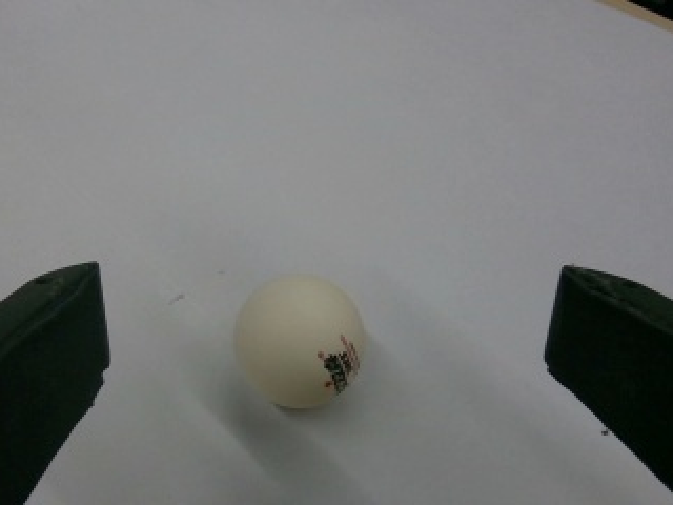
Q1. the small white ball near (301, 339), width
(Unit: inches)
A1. About 1.4 inches

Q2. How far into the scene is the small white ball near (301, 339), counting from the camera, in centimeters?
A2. About 12.1 centimeters

